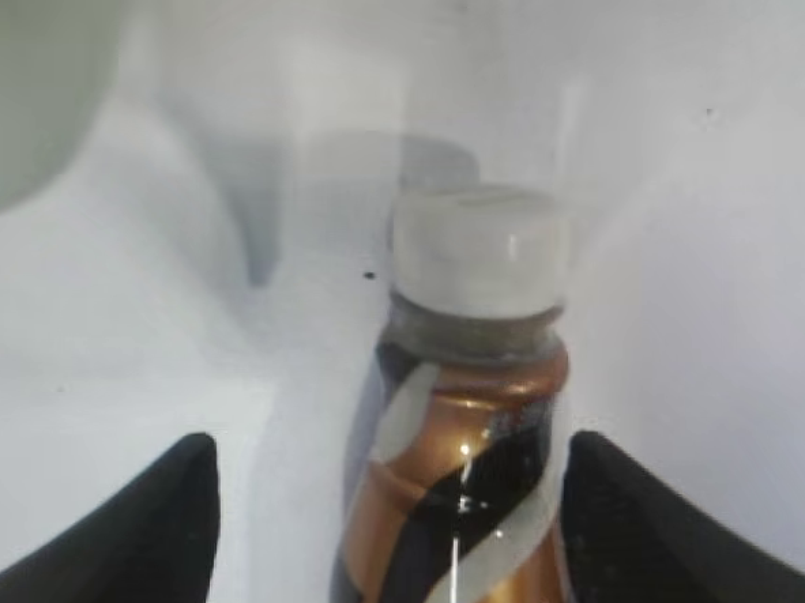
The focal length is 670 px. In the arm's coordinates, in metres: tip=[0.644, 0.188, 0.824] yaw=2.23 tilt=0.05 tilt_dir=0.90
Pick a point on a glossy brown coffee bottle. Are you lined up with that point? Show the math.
Glossy brown coffee bottle: pixel (451, 565)
Going straight down, the gripper lands at: (392, 447)
Offset right in the picture ≈ 0.011 m
Offset up in the picture ≈ -0.020 m
Picture right, in the arm's axes = (cos(yaw), sin(yaw)) = (cos(2.23), sin(2.23)) = (-0.612, 0.790)
Picture up, in the arm's axes = (-sin(yaw), cos(yaw)) = (-0.790, -0.612)
Move = offset right × picture right + offset up × picture up = 0.011 × (-0.612, 0.790) + (-0.020) × (-0.790, -0.612) = (0.009, 0.021) m
Target = tip + move = (0.644, 0.188) + (0.009, 0.021) = (0.653, 0.209) m
Distance to move = √(0.009² + 0.021²) = 0.023 m
Lined up (within 0.02 m)? 0.023 ≥ 0.02, so no
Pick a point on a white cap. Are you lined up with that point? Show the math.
White cap: pixel (481, 251)
Going straight down, the gripper lands at: (392, 447)
Offset right in the picture ≈ 0.015 m
Offset up in the picture ≈ 0.040 m
Picture right, in the arm's axes = (cos(yaw), sin(yaw)) = (cos(2.23), sin(2.23)) = (-0.612, 0.790)
Picture up, in the arm's axes = (-sin(yaw), cos(yaw)) = (-0.790, -0.612)
Move = offset right × picture right + offset up × picture up = 0.015 × (-0.612, 0.790) + 0.040 × (-0.790, -0.612) = (-0.041, -0.013) m
Target = tip + move = (0.644, 0.188) + (-0.041, -0.013) = (0.603, 0.175) m
Distance to move = √((-0.041)² + (-0.013)²) = 0.043 m
Lined up (within 0.02 m)? 0.043 ≥ 0.02, so no
